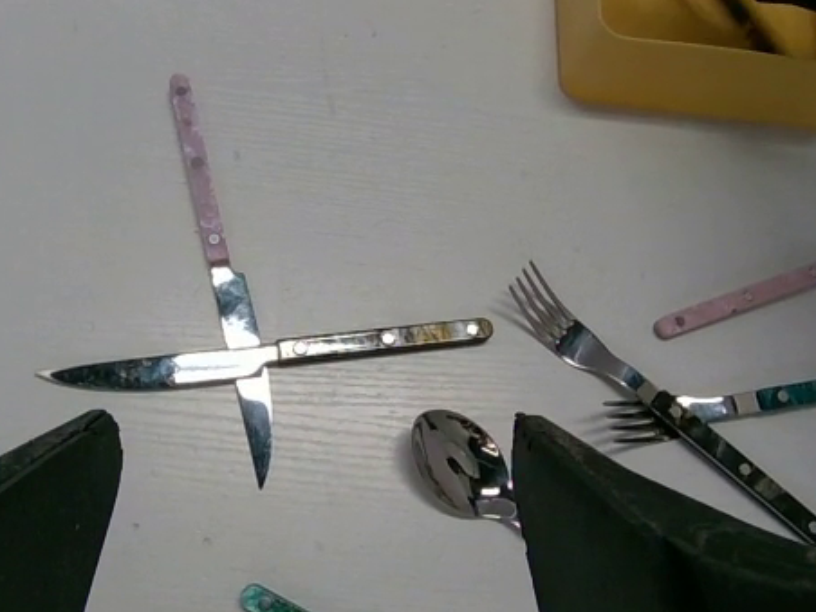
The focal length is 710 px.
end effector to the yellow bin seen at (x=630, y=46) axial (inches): 12
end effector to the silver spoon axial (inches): 4
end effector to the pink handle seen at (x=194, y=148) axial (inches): 10
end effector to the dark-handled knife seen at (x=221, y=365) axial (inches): 6
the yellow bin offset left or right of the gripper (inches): right: 6
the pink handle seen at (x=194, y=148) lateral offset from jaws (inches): left: 3
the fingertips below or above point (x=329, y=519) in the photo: above
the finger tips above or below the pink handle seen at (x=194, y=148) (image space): below
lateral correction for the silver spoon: right
